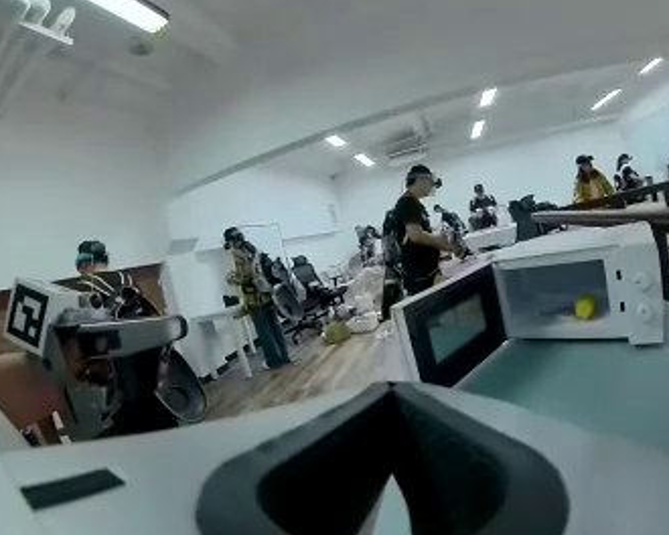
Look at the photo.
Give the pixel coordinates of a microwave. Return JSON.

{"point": [540, 298]}

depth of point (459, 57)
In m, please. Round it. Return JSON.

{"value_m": 1.9}

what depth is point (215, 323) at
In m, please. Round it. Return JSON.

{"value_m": 3.5}

